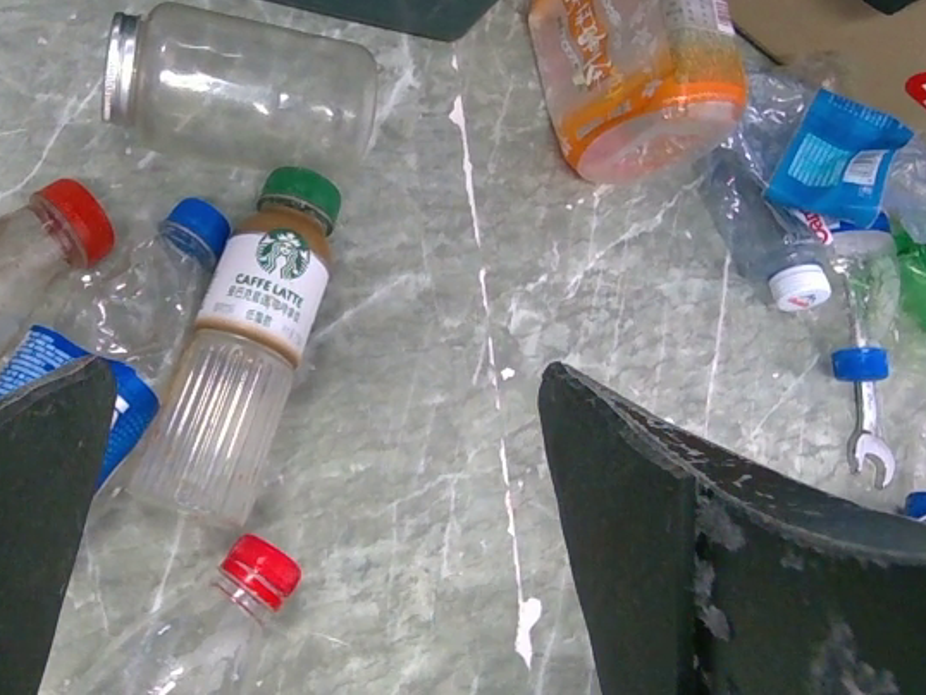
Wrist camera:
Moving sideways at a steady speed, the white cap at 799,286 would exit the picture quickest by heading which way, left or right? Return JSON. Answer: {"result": "right"}
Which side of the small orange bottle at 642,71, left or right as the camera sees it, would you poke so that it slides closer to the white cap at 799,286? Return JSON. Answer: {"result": "left"}
